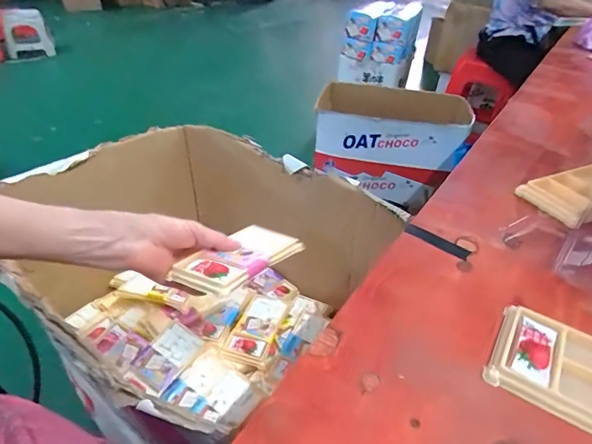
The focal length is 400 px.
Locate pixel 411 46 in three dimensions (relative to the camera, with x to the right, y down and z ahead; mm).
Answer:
(699, -1057, 2347)

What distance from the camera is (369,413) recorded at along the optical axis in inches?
9.99

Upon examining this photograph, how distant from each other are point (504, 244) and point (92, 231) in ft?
1.279

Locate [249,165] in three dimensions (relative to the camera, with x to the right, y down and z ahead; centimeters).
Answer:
(-8.6, -10.7, 74.8)

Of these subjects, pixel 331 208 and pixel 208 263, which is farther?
pixel 331 208

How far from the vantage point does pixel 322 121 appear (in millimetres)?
1459

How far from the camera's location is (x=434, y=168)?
143.6 cm

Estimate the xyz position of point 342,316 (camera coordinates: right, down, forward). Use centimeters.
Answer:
(3.7, 7.5, 31.3)

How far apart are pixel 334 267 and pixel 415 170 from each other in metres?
0.893

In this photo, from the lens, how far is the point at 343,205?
2.098ft

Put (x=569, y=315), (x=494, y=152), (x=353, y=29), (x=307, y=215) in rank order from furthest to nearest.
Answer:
1. (x=353, y=29)
2. (x=307, y=215)
3. (x=494, y=152)
4. (x=569, y=315)

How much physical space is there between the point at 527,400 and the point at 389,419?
0.097 m

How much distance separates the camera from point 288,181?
70.5cm

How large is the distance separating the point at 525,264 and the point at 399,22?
2.246 meters

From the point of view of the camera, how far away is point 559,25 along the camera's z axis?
1557 millimetres

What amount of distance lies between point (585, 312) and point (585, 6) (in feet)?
5.245

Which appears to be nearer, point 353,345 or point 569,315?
point 353,345

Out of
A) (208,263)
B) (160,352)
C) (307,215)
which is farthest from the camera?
(307,215)

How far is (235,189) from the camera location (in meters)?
0.778

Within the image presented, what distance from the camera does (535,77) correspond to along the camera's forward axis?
85.7 cm

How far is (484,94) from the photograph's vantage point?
85.61 inches

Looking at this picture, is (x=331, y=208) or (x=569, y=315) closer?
(x=569, y=315)

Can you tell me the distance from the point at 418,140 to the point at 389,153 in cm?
11.3
